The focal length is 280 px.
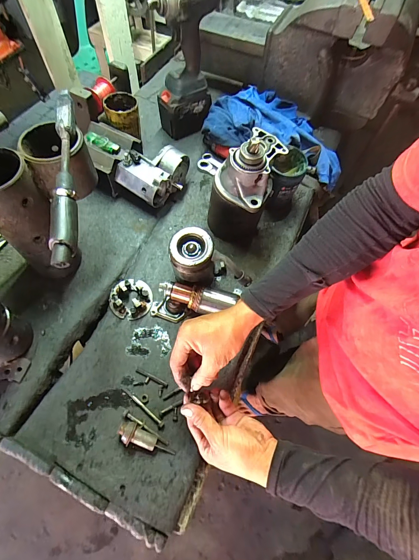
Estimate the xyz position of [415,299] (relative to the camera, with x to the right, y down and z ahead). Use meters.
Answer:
(0.197, 0.019, 0.278)

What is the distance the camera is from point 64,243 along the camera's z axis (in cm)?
31.6

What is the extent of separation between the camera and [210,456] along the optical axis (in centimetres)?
38.8

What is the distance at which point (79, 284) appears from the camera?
549 mm

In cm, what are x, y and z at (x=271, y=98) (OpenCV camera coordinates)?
(16.5, -48.5, 75.7)

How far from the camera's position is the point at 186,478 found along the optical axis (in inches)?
16.70

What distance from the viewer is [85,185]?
43.7 centimetres

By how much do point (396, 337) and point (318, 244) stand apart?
0.446 ft

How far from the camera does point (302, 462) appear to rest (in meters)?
0.351

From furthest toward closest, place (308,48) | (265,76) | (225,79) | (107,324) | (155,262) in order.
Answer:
(225,79) > (265,76) > (308,48) > (155,262) > (107,324)

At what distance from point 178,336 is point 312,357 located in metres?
0.310

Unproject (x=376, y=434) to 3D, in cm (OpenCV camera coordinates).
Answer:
(25.3, 23.6, 44.2)

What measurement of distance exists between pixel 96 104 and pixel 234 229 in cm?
42.9

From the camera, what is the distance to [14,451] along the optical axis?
1.347ft

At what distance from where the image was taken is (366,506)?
0.306 metres

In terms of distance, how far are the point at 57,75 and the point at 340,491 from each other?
1.449 meters

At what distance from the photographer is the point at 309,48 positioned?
2.116 feet

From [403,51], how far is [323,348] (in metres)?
0.627

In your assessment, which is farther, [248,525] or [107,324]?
[248,525]

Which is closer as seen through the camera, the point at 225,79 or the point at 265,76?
the point at 265,76

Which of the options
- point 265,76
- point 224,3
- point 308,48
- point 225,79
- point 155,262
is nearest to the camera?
point 155,262

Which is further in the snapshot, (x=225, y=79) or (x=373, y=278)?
(x=225, y=79)

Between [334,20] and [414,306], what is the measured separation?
2.041ft
